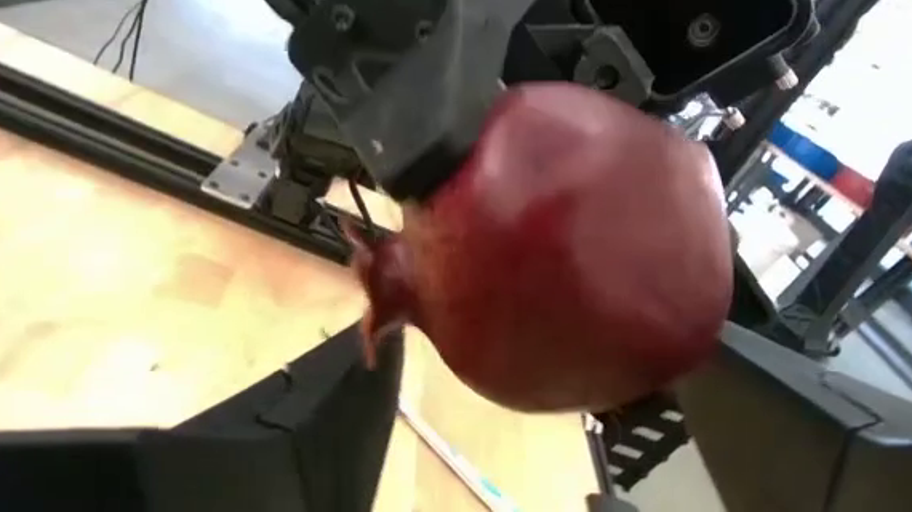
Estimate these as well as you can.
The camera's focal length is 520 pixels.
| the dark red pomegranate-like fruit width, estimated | 4.9 centimetres |
